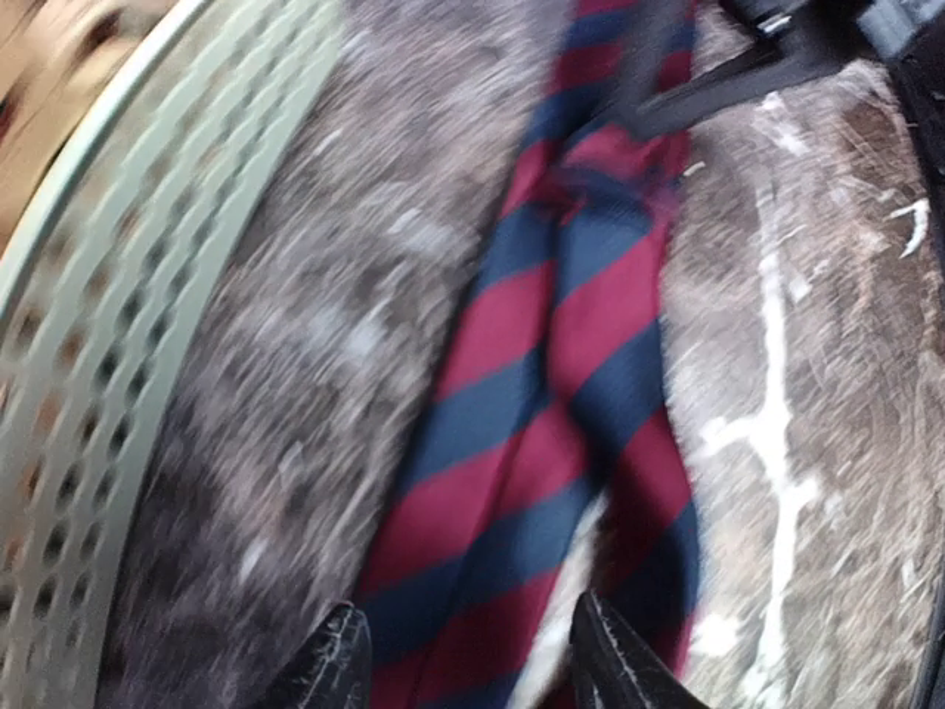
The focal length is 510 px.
<question>is the gripper right of the navy-and-red fabric seen at x=547, y=414</question>
<answer>no</answer>
<question>What's the approach-axis offset to the navy-and-red fabric seen at x=547, y=414 from the fingertips? Roughly is fine. Say it as you would aloud.</question>
<answer>five centimetres</answer>
